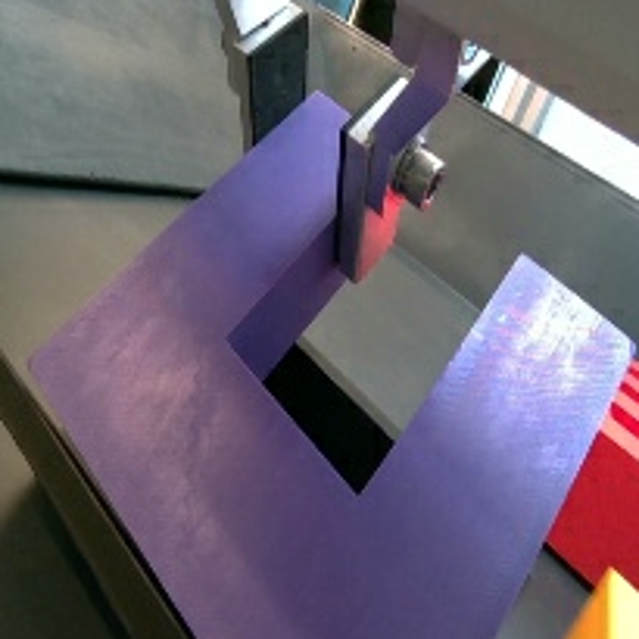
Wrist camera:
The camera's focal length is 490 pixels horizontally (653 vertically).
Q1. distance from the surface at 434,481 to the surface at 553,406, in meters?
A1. 0.043m.

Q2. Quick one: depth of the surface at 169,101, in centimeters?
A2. 35.6cm.

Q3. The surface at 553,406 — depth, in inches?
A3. 6.1in.

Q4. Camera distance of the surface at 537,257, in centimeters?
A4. 51.8cm.

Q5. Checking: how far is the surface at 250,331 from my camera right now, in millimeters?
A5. 174mm.

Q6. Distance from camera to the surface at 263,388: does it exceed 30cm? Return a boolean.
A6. False

